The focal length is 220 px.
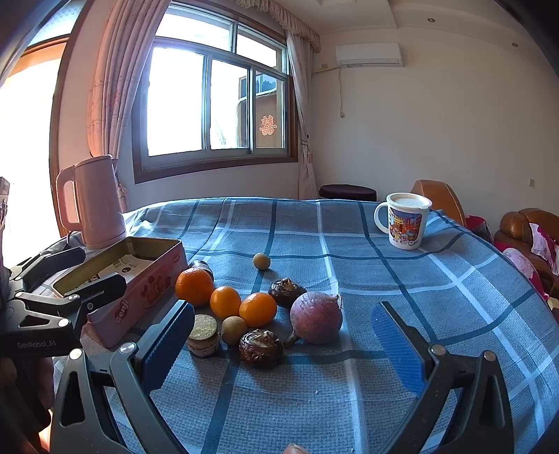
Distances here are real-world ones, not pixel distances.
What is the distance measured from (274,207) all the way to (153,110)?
1268 millimetres

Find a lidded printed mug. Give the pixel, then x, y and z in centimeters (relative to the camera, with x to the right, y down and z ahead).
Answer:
[405, 220], at (23.5, -3.8, 35.9)

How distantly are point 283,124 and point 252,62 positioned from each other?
2.729 ft

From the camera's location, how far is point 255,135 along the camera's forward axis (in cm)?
185.9

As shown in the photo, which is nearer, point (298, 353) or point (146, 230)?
point (298, 353)

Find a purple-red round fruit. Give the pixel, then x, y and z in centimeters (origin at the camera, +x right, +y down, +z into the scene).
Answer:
(316,318), at (3.0, 6.6, 17.4)

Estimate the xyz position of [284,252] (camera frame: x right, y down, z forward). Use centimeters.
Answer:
(0.5, 2.1, 38.5)

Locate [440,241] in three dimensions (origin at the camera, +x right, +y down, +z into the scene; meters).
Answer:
(0.325, 0.002, 0.352)

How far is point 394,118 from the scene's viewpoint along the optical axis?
73.53 inches

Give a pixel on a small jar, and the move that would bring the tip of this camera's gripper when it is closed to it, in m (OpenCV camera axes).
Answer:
[203, 335], offset (-0.070, 0.048, 0.039)

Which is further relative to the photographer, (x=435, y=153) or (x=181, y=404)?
(x=435, y=153)

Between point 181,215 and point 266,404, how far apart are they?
49.1cm

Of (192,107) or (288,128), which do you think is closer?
(192,107)

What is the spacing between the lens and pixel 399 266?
0.325m

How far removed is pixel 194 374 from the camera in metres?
0.150

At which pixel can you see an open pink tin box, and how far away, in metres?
(147, 290), 0.229 metres

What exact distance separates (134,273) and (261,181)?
1.817 metres

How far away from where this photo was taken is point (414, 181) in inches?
78.61

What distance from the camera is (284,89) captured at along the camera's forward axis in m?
2.022

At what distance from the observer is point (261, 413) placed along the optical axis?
0.123 m

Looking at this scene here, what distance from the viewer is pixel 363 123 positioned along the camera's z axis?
209.6 cm
